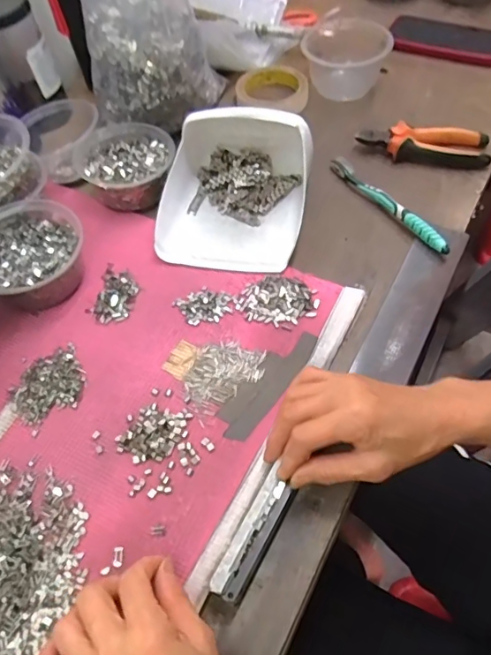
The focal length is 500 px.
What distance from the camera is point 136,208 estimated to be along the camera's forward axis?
569mm

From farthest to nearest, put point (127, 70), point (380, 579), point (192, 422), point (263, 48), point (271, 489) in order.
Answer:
point (380, 579)
point (263, 48)
point (127, 70)
point (192, 422)
point (271, 489)

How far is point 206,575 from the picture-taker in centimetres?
36.0

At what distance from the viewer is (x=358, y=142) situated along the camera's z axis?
610 mm

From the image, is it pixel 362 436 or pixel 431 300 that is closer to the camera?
pixel 362 436

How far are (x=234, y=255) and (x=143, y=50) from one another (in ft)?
0.815

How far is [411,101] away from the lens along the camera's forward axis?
2.219 feet

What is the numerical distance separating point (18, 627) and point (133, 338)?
24.4 centimetres

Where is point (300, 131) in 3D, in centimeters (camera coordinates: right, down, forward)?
(5.8, -20.6, 52.0)

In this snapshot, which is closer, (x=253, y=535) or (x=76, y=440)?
(x=253, y=535)

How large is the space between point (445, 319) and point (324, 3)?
0.675 meters

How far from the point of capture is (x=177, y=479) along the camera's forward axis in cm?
40.0

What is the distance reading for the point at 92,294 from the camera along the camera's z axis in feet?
1.681

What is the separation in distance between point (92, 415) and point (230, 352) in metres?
0.134

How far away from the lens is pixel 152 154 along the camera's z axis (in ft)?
1.882

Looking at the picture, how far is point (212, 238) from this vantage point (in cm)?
54.3

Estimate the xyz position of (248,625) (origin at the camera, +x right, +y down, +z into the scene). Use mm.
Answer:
(2, 212, 352)

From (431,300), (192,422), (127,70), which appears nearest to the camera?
(192,422)

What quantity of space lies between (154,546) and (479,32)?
2.729ft

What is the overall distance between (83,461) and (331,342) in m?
0.241

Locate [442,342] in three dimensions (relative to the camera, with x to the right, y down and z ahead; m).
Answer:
(0.471, 0.035, 1.186)

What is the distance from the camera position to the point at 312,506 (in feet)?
1.292

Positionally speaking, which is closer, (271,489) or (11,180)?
(271,489)
